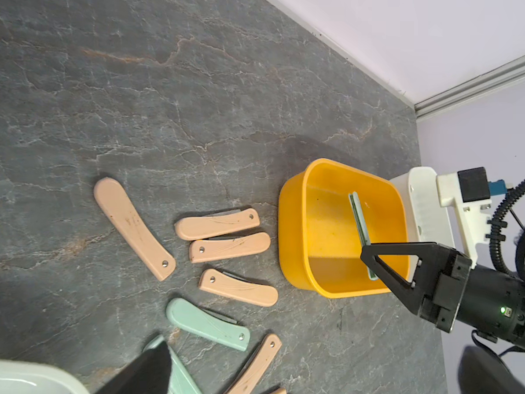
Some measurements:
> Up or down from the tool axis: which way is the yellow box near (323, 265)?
down
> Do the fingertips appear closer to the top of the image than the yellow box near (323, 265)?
no
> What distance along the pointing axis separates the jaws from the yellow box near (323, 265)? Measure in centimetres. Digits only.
29.0
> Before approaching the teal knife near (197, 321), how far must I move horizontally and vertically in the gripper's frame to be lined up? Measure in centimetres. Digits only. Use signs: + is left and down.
[10.7, 14.8]
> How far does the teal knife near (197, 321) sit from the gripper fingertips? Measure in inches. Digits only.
9.3
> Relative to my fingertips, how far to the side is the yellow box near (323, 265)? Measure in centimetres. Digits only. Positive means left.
-2.7
